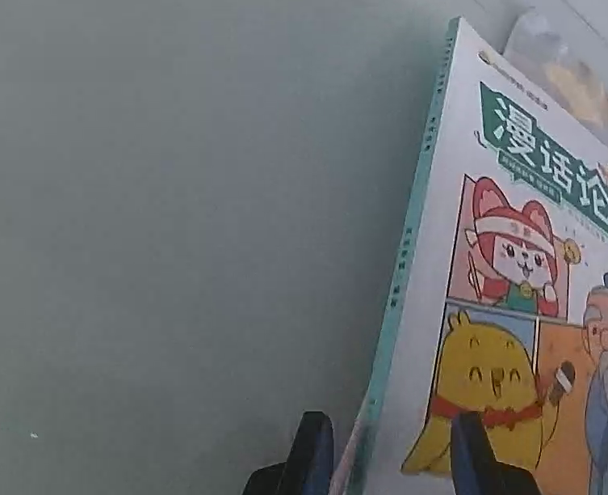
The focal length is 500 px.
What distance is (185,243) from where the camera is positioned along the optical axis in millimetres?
136

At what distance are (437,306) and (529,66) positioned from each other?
179 mm

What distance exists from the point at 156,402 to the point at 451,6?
0.24 m

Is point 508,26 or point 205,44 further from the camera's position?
point 508,26

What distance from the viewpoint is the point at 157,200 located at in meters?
0.14

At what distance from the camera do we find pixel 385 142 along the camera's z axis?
178 millimetres

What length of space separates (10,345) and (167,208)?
58 millimetres

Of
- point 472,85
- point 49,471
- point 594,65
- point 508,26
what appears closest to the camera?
point 49,471

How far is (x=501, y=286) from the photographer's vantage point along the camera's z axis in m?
0.16

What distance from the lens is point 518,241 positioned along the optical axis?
17.2 cm

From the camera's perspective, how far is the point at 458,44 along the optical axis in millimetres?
199

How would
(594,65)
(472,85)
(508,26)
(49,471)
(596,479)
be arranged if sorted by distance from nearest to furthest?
1. (49,471)
2. (596,479)
3. (472,85)
4. (508,26)
5. (594,65)

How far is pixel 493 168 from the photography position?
0.18 meters

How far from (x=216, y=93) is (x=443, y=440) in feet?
0.43

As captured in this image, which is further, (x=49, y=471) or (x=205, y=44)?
(x=205, y=44)

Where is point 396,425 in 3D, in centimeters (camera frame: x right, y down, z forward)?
(2.5, 5.0, 13.0)

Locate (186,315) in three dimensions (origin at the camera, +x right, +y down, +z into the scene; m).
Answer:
(-0.032, 0.017, 0.128)

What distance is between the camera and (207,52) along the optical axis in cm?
16.2

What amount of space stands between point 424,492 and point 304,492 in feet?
0.18

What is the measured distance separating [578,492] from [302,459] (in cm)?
11.4

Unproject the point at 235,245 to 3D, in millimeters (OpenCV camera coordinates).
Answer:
(-20, -1, 141)

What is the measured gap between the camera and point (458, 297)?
0.497 ft

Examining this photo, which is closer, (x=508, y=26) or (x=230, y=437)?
(x=230, y=437)
